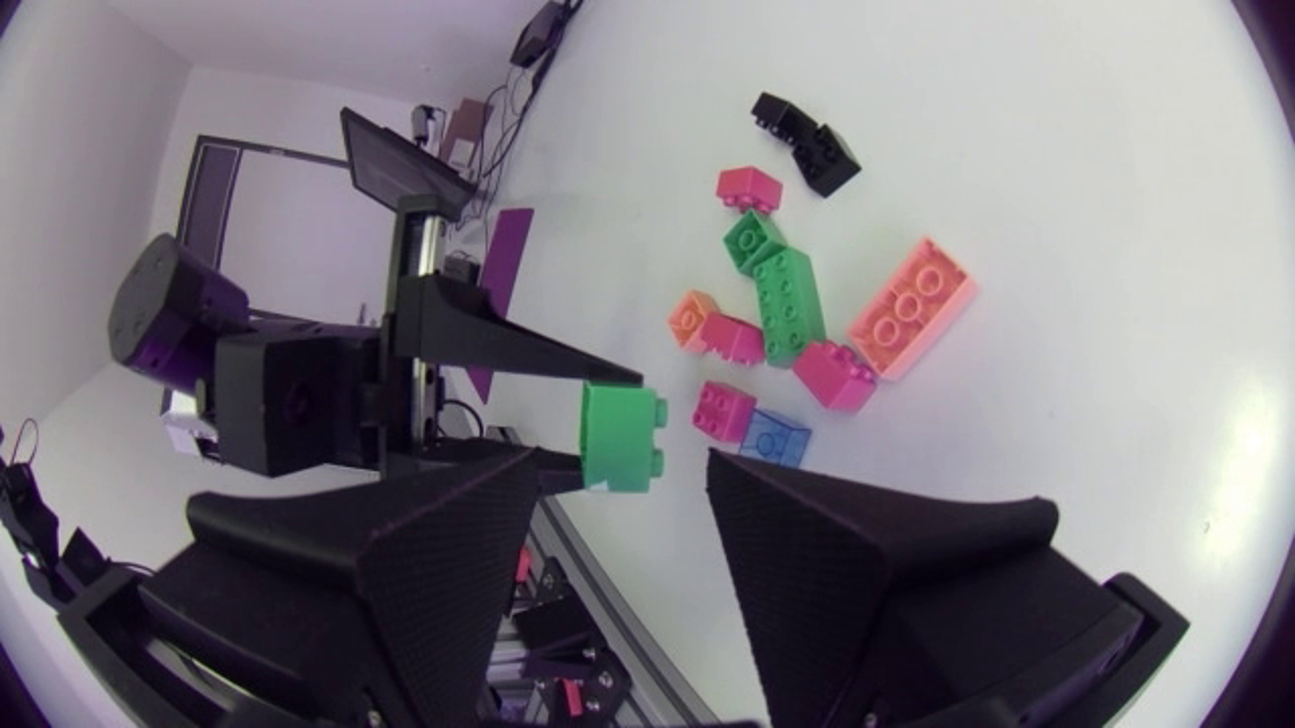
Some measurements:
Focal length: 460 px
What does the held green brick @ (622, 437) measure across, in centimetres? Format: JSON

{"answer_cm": 2.5}

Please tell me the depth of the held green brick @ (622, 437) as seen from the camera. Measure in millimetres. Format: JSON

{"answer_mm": 147}

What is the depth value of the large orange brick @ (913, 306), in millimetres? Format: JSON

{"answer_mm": 183}

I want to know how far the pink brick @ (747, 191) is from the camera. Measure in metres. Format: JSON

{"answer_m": 0.271}

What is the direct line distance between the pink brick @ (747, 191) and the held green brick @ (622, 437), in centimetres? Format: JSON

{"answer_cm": 19.1}

